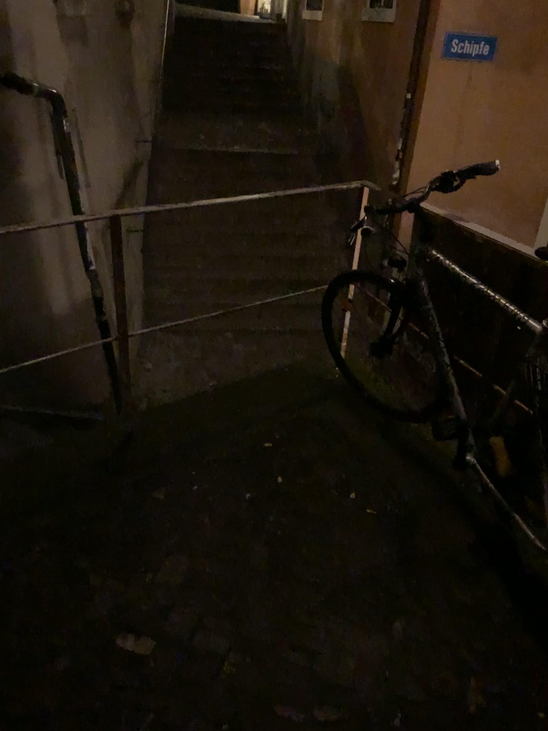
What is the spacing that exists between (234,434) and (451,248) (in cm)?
111

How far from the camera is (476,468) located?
6.07ft

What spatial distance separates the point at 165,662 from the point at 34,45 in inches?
128

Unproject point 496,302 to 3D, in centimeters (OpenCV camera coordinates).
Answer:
(63, -15, 170)

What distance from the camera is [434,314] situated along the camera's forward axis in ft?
7.49

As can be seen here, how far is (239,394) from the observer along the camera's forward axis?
279cm

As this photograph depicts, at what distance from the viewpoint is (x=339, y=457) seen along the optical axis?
2402 millimetres

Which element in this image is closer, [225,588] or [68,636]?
[68,636]

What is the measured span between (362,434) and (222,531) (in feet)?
2.70

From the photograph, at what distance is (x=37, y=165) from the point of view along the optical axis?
11.1 ft

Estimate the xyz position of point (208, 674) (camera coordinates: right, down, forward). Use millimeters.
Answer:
(-164, 803, 1543)

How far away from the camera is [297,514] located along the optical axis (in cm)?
209

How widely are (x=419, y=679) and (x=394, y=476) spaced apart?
2.75 feet

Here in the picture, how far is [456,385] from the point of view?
6.61 ft

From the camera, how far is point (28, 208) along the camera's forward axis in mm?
3357

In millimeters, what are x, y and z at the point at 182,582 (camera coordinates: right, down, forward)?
(-267, 666, 1798)

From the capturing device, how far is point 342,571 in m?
1.88

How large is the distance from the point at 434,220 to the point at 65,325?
101 inches

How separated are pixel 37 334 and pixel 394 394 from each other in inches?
88.4
